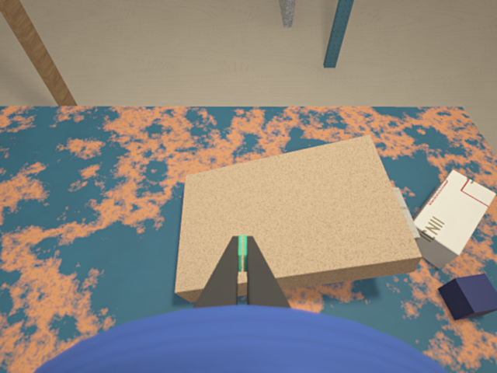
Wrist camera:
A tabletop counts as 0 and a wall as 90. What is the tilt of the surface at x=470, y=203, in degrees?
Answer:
0
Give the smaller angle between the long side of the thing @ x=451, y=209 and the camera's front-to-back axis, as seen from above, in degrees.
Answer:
44
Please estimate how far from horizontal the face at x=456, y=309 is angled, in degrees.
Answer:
90
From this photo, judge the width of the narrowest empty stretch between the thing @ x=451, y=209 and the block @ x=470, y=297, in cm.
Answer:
1.7
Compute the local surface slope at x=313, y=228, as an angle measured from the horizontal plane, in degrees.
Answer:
16
